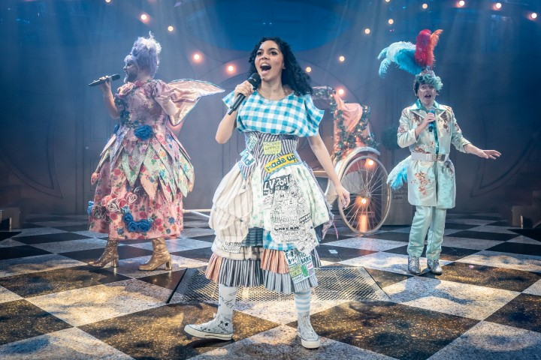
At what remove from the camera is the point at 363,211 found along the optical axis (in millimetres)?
5082

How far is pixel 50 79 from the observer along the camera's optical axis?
6.32 metres

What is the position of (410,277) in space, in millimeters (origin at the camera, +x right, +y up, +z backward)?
(860, -597, -2795)

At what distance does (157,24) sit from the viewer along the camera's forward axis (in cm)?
613

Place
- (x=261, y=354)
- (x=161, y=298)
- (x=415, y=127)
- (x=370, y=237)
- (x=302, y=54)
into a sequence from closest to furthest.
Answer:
(x=261, y=354) < (x=161, y=298) < (x=415, y=127) < (x=370, y=237) < (x=302, y=54)

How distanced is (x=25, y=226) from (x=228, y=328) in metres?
4.15

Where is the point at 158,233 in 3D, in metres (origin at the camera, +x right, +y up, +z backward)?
(-0.71, -0.34, -2.89)

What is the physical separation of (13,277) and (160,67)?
4199 mm

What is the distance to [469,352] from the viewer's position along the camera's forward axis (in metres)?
1.60

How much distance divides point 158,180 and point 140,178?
11 cm

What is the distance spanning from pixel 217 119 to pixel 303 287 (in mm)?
4976

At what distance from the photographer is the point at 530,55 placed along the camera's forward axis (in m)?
6.72

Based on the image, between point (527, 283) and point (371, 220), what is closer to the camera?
point (527, 283)

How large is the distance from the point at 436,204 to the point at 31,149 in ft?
18.1

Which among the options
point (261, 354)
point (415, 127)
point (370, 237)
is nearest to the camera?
point (261, 354)

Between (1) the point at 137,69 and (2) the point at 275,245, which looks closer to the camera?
(2) the point at 275,245

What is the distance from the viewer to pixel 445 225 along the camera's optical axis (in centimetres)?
539

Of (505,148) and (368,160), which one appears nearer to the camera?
(368,160)

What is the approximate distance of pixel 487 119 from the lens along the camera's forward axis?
22.5 feet

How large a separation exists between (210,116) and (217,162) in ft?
2.13

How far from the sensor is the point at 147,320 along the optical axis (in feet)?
6.35

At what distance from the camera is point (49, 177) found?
20.7 feet

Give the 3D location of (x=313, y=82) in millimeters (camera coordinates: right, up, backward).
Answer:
(591, 1342, -6230)
